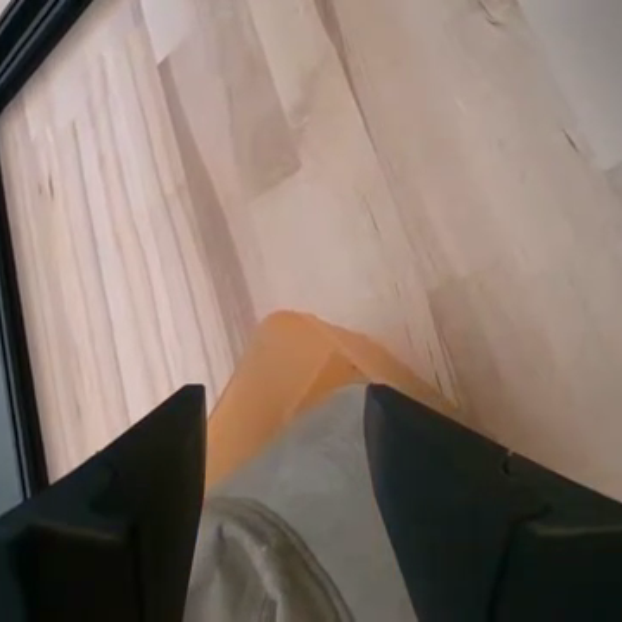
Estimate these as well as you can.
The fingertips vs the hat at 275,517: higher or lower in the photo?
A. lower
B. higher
B. higher
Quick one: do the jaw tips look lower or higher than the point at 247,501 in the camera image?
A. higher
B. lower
A. higher
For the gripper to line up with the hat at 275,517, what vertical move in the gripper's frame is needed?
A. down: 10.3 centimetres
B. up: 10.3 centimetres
A. down: 10.3 centimetres
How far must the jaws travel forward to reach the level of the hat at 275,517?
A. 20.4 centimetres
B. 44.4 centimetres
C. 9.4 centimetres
C. 9.4 centimetres
